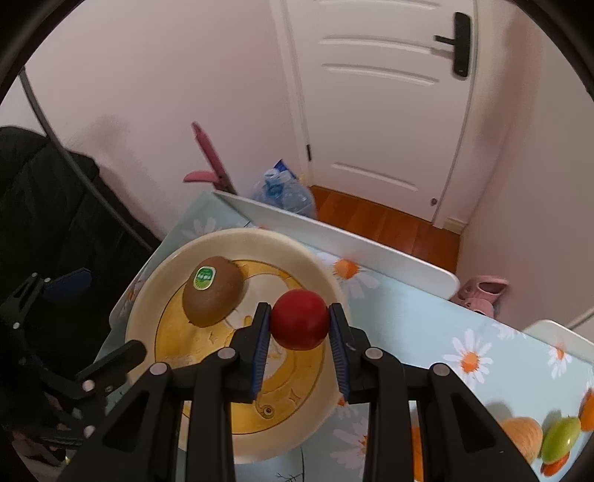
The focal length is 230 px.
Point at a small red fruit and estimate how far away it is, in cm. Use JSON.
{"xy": [300, 318], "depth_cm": 10.2}
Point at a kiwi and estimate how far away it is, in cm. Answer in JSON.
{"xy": [213, 290], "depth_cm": 16.7}
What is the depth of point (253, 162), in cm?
94.0
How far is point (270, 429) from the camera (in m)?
0.127
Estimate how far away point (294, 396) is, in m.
0.145
